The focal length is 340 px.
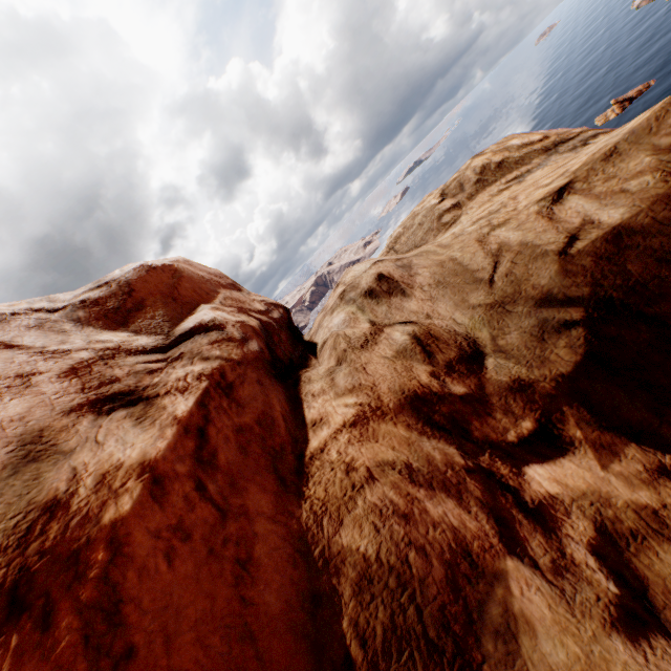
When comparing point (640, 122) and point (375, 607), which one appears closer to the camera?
point (375, 607)

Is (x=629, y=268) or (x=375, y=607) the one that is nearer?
(x=375, y=607)

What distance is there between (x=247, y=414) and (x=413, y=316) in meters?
3.56

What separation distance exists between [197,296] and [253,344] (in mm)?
1884

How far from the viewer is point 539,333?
448 centimetres

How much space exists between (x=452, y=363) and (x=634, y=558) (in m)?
2.62

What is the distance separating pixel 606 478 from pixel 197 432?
4072 mm

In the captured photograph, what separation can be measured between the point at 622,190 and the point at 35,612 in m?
6.92

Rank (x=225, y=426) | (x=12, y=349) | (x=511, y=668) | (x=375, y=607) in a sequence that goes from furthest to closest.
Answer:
(x=12, y=349)
(x=225, y=426)
(x=375, y=607)
(x=511, y=668)

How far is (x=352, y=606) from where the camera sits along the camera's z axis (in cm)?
257

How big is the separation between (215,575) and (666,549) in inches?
145

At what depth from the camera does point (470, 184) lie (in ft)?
28.7

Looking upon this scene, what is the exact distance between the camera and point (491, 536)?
9.77 ft

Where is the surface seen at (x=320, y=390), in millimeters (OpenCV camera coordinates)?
(-208, 754, 4598)

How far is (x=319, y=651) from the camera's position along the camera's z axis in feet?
8.41

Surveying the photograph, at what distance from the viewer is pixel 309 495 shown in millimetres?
3254

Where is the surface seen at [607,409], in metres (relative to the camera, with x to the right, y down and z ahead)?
(3.09, 0.84, 3.81)

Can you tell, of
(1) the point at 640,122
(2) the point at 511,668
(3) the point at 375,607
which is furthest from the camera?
(1) the point at 640,122

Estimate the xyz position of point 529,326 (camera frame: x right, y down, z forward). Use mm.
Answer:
(2674, -123, 4613)

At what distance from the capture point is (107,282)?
578 cm

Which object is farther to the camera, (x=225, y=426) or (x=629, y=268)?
(x=629, y=268)

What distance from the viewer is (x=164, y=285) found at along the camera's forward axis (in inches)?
229

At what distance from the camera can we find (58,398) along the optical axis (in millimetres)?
3346
